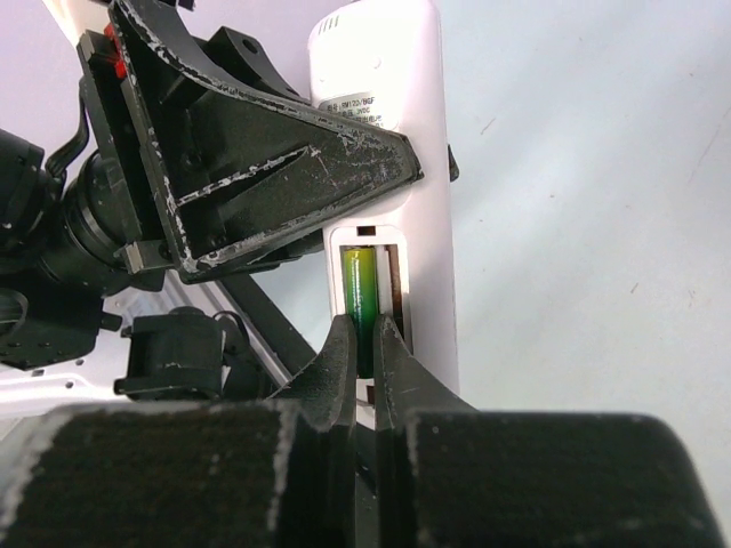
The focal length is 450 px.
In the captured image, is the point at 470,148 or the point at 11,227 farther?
the point at 470,148

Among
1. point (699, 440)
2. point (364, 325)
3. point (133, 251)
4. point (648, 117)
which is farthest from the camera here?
point (648, 117)

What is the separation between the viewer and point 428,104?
14.0cm

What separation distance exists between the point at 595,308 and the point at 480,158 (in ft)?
0.678

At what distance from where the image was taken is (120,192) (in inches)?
6.39

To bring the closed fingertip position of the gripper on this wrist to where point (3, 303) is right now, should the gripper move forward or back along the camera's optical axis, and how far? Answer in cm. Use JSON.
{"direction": "forward", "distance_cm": 6.8}

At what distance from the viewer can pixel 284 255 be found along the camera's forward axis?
0.193m

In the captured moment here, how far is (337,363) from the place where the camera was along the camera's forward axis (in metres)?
0.100

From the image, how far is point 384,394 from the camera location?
0.084 metres

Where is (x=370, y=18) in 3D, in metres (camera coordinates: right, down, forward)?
(0.000, -0.080, 0.137)

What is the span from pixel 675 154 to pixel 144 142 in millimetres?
437

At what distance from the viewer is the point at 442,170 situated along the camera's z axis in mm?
143

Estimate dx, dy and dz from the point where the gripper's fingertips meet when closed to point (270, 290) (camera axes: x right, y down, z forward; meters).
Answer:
(-0.120, -0.001, 0.388)

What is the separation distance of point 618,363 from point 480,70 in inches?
14.95

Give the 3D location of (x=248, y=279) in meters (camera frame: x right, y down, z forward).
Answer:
(-0.153, 0.002, 0.560)

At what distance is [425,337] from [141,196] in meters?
0.114

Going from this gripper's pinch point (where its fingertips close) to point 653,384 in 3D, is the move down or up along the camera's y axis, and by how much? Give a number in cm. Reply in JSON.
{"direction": "down", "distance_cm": 6.4}

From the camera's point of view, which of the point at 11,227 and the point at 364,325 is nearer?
the point at 364,325

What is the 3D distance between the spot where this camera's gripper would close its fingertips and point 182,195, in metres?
0.079

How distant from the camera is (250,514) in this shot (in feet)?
0.099

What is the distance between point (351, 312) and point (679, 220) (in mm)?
362

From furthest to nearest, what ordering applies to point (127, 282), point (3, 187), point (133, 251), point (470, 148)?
point (470, 148), point (127, 282), point (3, 187), point (133, 251)

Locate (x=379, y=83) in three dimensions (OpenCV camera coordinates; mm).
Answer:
(3, -60, 137)

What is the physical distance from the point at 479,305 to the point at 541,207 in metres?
0.116

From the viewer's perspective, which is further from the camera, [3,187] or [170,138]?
[3,187]

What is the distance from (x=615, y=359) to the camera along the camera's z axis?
0.354m

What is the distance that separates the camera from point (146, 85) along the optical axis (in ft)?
0.517
